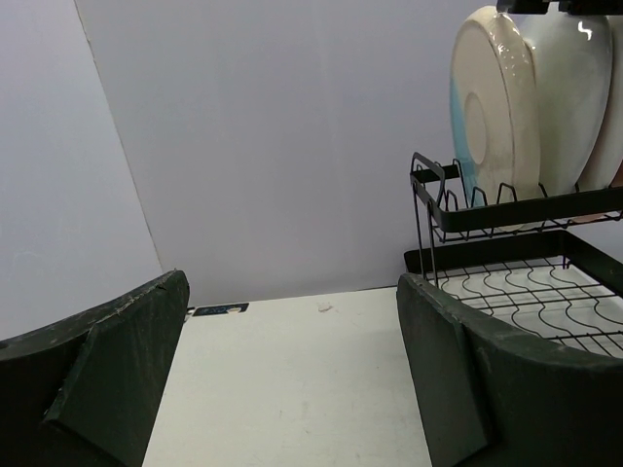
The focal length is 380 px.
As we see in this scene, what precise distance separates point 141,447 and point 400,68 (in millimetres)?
645

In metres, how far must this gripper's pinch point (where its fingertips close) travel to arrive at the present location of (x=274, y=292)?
0.63

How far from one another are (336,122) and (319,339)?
1.191 feet

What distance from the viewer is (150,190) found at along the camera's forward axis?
0.72 m

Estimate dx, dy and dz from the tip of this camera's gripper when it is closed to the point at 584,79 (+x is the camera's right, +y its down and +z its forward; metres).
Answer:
(0.203, -0.128, 0.117)

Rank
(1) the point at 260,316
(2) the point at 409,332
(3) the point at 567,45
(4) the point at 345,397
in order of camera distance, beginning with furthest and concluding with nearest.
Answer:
1. (1) the point at 260,316
2. (4) the point at 345,397
3. (3) the point at 567,45
4. (2) the point at 409,332

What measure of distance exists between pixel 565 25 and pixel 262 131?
0.47m

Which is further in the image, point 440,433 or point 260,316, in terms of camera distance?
point 260,316

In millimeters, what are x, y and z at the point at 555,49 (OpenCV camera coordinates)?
(187, -140, 281)

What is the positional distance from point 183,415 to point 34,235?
0.30 meters

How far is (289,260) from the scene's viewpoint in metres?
0.75

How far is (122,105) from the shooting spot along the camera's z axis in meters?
0.67

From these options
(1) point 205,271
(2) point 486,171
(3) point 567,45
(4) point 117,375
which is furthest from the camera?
(1) point 205,271

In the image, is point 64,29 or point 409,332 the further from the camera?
point 64,29

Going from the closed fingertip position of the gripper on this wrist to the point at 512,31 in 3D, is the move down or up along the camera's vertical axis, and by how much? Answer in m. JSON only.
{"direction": "up", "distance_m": 0.170}

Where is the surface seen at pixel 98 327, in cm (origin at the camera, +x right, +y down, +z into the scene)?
(-4.8, 2.1, 8.9)

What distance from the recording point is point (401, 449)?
38.8 cm

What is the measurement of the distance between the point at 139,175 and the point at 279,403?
0.48m

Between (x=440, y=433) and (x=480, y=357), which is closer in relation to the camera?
(x=480, y=357)

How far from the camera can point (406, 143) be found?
0.66 m

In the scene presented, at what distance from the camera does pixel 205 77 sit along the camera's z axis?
0.65 metres

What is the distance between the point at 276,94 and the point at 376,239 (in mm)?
316

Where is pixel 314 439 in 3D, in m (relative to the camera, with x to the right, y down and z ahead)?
(0.012, 0.223, 0.419)

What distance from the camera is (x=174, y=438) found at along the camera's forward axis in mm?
457

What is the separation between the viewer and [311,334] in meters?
0.61

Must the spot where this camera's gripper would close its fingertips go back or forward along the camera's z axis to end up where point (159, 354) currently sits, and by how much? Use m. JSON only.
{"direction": "back", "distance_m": 0.027}

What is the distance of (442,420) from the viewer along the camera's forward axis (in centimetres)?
9.9
